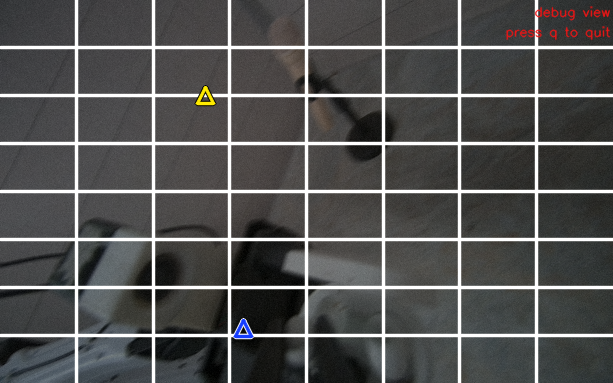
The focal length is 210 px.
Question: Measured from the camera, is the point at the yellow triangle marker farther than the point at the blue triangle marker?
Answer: yes

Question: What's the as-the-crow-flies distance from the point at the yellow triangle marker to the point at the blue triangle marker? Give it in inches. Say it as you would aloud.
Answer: twenty-six inches

